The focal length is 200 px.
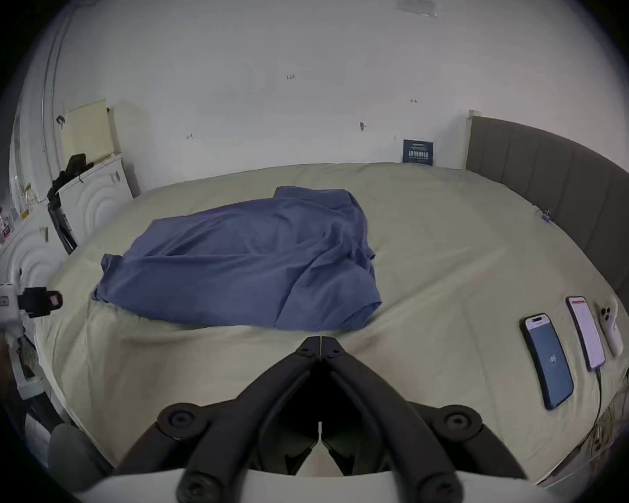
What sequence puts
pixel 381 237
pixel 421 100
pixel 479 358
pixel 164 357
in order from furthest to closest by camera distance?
pixel 421 100
pixel 381 237
pixel 164 357
pixel 479 358

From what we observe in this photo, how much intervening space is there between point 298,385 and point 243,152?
1154mm

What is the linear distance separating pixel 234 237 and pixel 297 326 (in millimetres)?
236

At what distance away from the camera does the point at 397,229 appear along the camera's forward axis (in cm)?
37.2

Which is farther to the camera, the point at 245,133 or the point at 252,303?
the point at 245,133

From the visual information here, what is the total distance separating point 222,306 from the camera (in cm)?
24.3

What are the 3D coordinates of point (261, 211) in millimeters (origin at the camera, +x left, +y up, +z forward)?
(122, 91, 444)

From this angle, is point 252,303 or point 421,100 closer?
point 252,303

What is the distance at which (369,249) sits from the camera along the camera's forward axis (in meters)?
0.33

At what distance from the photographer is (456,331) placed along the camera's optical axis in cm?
19.3

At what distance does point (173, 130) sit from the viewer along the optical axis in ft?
2.89

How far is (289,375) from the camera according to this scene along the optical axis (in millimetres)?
70

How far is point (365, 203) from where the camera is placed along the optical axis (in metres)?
0.48

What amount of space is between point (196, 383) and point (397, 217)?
0.46 metres

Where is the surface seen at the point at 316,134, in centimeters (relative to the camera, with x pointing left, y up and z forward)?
(-0.5, 59.2, 90.3)

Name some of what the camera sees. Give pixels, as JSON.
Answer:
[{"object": "grey headboard", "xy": [570, 185]}]

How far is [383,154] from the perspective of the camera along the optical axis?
0.93m

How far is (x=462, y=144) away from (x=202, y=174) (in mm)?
1530
